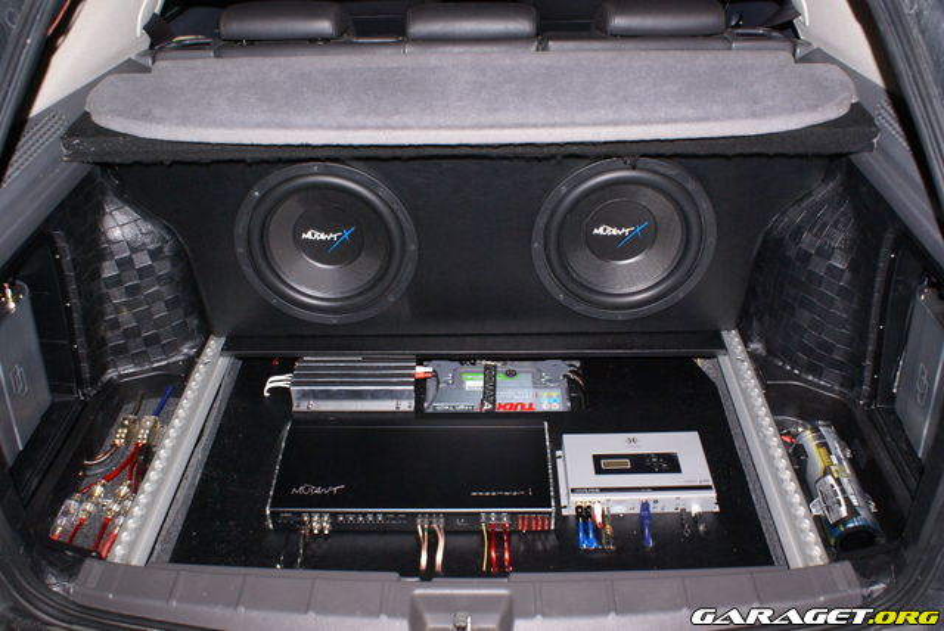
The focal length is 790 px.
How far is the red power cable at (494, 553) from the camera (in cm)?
113.0
